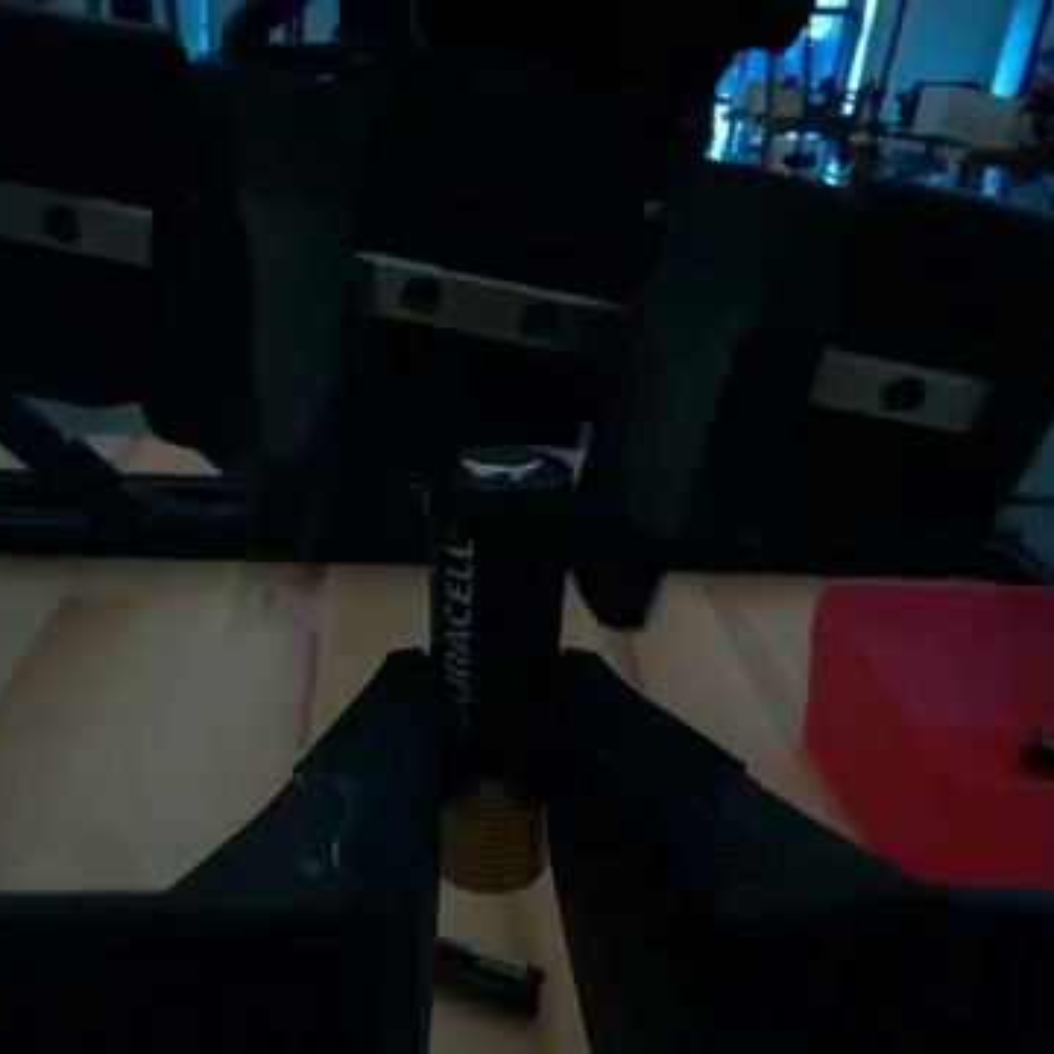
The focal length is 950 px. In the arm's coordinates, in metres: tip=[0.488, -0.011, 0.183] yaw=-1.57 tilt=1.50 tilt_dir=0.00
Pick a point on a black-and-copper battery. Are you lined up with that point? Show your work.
Black-and-copper battery: pixel (481, 645)
Spot straight below the gripper: (487, 691)
Gap right in the picture ≈ -0.002 m
Gap up in the picture ≈ -0.008 m (measured parallel to the ground, though from here the point appears above the landing spot)
Picture right, in the arm's axes = (cos(yaw), sin(yaw)) = (cos(-1.57), sin(-1.57)) = (0.001, -1.000)
Picture up, in the arm's axes = (-sin(yaw), cos(yaw)) = (1.000, 0.001)
Move = gap right × picture right + gap up × picture up = -0.002 × (0.001, -1.000) + (-0.008) × (1.000, 0.001) = (-0.008, 0.002) m
Goal = tip + move = (0.488, -0.011) + (-0.008, 0.002) = (0.480, -0.009) m
Distance to move = √((-0.008)² + 0.002²) = 0.008 m
Lined up (within 0.02 m)? 0.008 < 0.02, so yes
